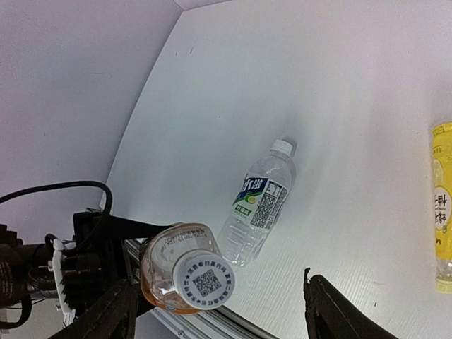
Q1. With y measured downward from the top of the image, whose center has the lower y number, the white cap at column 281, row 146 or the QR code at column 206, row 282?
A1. The white cap.

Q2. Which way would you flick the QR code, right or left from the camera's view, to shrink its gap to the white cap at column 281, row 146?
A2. Right.

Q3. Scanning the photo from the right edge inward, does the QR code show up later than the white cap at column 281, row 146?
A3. Yes.

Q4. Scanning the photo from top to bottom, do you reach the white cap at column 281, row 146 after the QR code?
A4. No.

